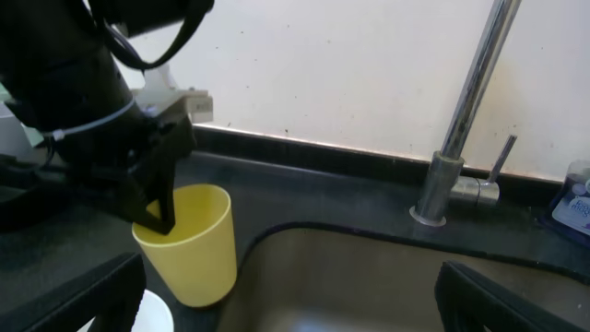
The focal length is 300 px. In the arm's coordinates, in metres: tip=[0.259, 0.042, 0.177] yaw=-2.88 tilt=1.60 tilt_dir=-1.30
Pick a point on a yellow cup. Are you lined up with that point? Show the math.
Yellow cup: at (188, 244)
Where the gripper would land, going straight down: below the picture
Gap right in the picture ≈ -0.069 m
Gap up in the picture ≈ 0.083 m
Picture right, in the arm's axes = (cos(yaw), sin(yaw)) = (cos(-2.88), sin(-2.88)) = (-0.966, -0.259)
Picture up, in the arm's axes = (-sin(yaw), cos(yaw)) = (0.259, -0.966)
Move = gap right × picture right + gap up × picture up = -0.069 × (-0.966, -0.259) + 0.083 × (0.259, -0.966) = (0.088, -0.062) m
Target = tip + move = (0.259, 0.042) + (0.088, -0.062) = (0.347, -0.020) m
Distance to move = √(0.088² + (-0.062)²) = 0.108 m
Lined up (within 0.02 m)? 0.108 ≥ 0.02, so no
